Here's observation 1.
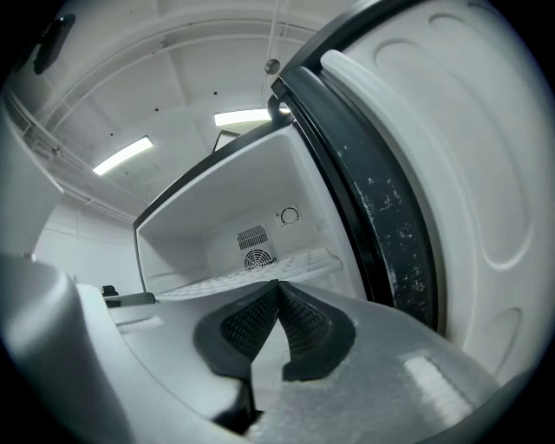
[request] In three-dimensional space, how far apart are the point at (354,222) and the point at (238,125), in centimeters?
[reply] 306.0 cm
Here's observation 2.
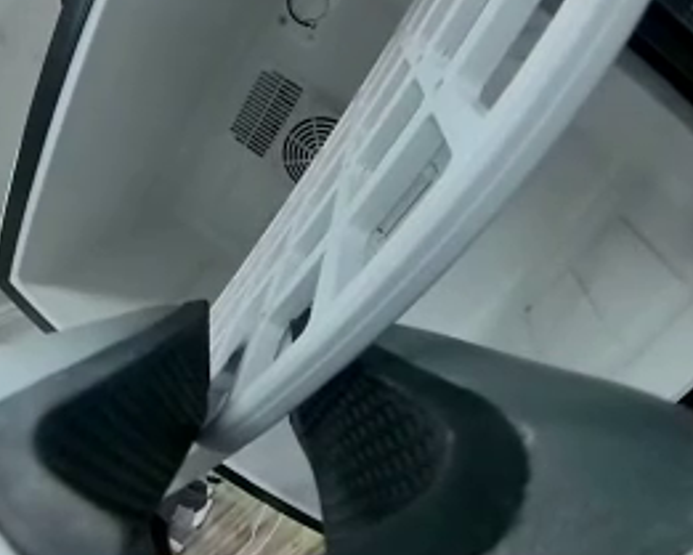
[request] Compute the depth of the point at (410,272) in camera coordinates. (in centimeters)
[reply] 7.4 cm
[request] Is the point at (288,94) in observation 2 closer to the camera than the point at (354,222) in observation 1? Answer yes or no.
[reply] no
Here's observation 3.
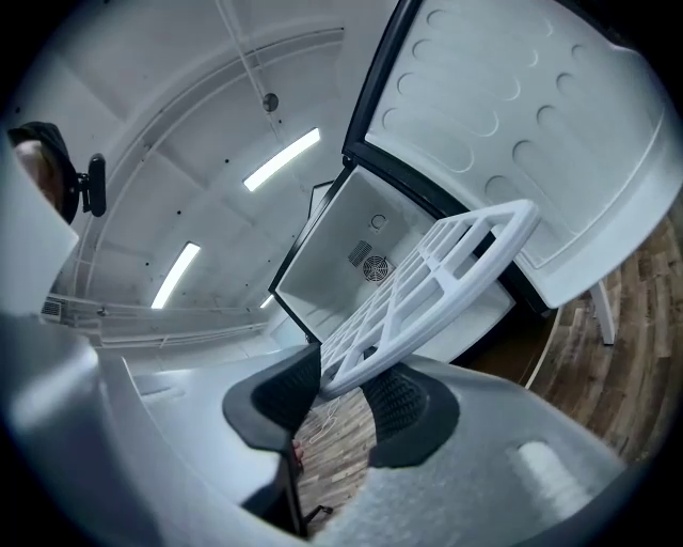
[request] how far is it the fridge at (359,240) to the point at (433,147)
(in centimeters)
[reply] 36.0 cm
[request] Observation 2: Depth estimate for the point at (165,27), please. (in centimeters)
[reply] 20.6 cm
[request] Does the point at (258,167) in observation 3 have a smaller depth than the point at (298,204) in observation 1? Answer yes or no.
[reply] no
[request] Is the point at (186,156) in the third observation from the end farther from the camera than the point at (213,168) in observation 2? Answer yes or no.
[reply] yes
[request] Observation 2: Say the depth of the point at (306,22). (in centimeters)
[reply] 31.0 cm
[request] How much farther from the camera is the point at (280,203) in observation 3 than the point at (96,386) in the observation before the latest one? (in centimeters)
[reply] 308.8 cm
